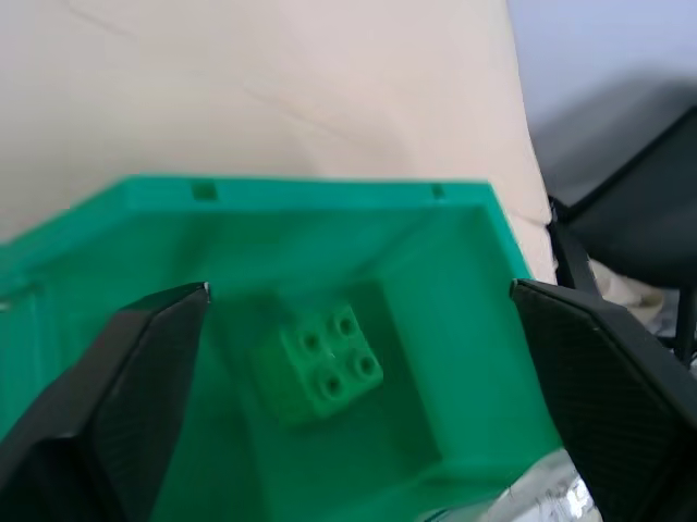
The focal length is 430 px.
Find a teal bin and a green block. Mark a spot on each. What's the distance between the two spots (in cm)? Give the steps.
Teal bin: pixel (443, 423), depth ~ 21.8 cm
Green block: pixel (316, 364), depth ~ 17.6 cm
Difference in the image plane ~ 7.4 cm
Depth difference = 21.8 - 17.6 = 4.2 cm
Straight-line distance = sqrt(difference in the image plane**2 + depth difference**2) = sqrt(7.4**2 + 4.2**2) = 8.5 cm
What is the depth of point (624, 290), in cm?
81.8
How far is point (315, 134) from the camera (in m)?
0.258
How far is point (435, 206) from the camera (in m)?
0.171
